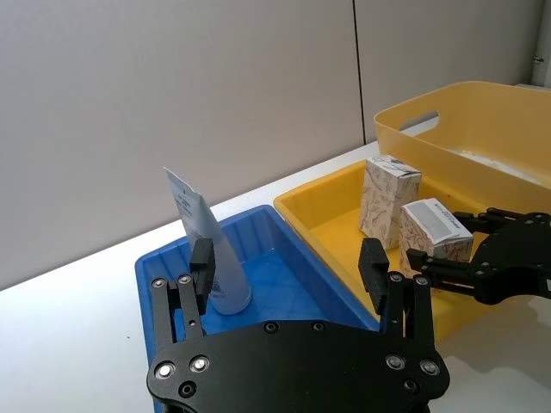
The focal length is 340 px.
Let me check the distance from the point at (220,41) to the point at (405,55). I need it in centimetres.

approx. 33.3 cm

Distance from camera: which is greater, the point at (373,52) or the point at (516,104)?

the point at (373,52)

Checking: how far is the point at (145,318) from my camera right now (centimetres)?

approx. 32.0 cm

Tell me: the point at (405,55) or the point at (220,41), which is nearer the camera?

the point at (220,41)

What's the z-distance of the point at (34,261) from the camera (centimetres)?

approx. 47.7 cm

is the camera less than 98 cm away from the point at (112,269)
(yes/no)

yes

